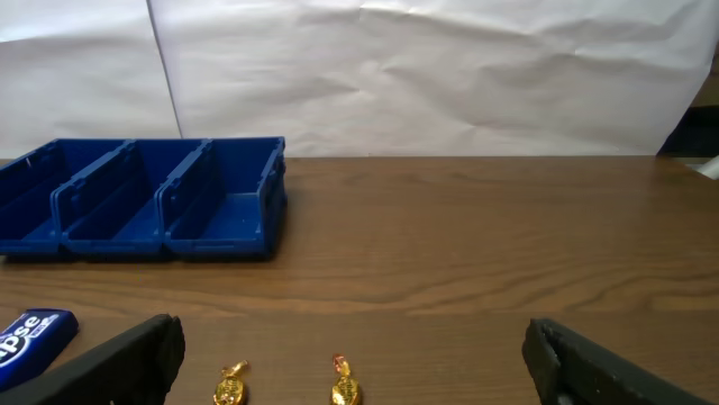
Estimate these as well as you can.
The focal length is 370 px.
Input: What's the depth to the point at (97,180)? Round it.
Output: About 0.39m
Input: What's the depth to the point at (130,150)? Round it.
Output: About 0.45m
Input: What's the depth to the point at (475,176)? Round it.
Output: About 0.56m
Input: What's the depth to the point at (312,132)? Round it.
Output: About 0.59m
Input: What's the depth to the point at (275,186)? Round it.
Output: About 0.42m
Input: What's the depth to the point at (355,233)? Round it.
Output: About 0.43m
